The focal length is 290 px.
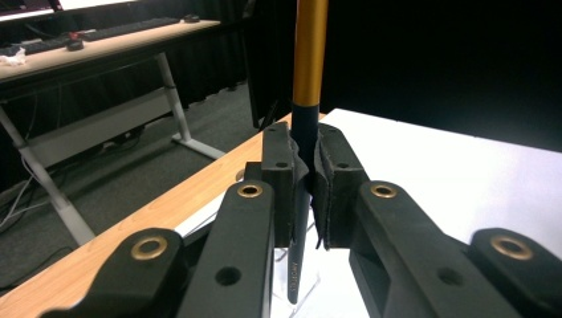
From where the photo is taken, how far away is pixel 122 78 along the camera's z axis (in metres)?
1.694

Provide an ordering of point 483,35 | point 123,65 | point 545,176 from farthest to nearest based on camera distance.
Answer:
1. point 123,65
2. point 483,35
3. point 545,176

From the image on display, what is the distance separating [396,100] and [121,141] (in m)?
1.830

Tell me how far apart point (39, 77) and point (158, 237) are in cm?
101.4

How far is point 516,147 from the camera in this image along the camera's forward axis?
1.433 feet

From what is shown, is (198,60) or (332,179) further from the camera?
(198,60)

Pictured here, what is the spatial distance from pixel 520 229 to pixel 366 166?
0.190 m

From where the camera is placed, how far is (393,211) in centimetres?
6.8

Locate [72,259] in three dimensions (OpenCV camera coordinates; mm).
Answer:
(-260, 124, 355)

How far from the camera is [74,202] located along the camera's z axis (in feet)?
4.974

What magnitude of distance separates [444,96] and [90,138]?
5.212ft

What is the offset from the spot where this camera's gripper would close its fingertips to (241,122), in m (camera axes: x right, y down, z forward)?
(-0.293, -0.265, 2.016)

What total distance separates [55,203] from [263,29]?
1303mm

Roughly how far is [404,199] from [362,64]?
3.056 feet

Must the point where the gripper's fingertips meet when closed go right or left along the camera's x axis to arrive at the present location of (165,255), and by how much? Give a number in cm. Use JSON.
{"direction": "left", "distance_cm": 2.8}

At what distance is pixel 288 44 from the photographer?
3.985 ft

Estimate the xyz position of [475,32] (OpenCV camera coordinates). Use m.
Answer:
(0.434, -0.283, 0.637)

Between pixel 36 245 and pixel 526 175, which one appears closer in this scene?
pixel 526 175

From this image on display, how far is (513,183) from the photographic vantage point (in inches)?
14.64

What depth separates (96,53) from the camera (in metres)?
0.925

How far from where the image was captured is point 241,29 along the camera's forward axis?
4.242 ft

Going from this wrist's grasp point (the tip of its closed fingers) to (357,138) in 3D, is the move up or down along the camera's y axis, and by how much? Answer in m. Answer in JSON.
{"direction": "up", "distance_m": 0.031}

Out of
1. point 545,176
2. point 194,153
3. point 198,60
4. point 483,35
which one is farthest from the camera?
point 198,60

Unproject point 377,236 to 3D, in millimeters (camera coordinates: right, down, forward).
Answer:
(22, 18, 66)

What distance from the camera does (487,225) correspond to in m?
0.319

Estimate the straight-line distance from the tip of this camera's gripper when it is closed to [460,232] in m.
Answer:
0.295
